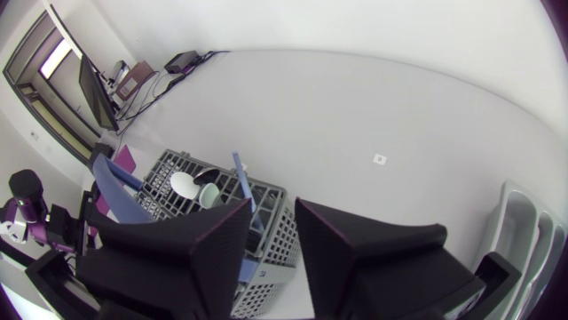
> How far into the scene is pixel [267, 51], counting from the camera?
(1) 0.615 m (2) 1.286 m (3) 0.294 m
(1) 0.615 m
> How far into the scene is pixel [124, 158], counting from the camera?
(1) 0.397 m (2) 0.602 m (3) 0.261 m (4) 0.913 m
(2) 0.602 m
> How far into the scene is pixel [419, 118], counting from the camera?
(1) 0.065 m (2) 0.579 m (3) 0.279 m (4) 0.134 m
(3) 0.279 m
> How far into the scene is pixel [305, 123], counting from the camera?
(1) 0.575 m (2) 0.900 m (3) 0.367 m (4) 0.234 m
(3) 0.367 m
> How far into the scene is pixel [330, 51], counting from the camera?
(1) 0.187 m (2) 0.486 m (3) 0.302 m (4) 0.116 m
(2) 0.486 m
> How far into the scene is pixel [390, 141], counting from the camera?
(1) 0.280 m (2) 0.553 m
(1) 0.280 m
